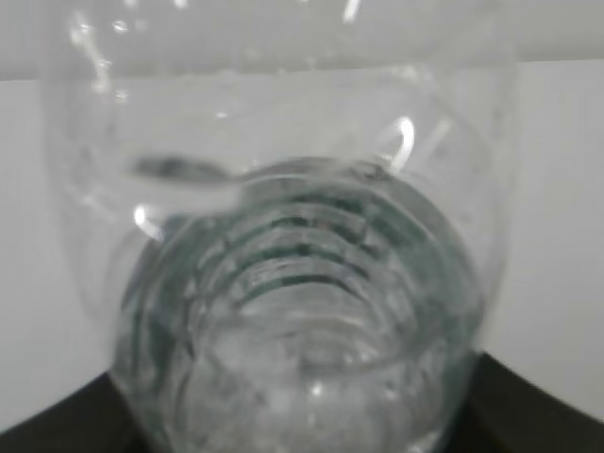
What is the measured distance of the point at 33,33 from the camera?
38.5 cm

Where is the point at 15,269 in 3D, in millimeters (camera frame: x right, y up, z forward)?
(-126, -26, 204)

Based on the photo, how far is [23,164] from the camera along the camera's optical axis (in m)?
0.276

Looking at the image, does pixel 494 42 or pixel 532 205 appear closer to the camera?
pixel 532 205

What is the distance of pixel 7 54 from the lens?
1.307ft

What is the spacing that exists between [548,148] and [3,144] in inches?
12.85

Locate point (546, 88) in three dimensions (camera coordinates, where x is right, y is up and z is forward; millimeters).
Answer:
(158, 79, 304)

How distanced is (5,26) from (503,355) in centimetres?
43.5

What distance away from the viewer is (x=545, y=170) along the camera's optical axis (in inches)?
9.10

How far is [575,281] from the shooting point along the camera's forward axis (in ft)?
0.570

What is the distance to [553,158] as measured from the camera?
239 mm

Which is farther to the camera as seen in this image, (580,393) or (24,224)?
(24,224)

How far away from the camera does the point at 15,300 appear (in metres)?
0.189

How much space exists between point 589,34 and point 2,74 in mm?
486

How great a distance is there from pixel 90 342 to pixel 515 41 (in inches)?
13.99

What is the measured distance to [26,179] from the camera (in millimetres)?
263

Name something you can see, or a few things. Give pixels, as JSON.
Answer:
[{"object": "bottle", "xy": [293, 284]}]

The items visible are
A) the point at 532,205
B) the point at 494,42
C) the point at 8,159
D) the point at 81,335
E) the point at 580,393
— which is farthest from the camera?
the point at 494,42
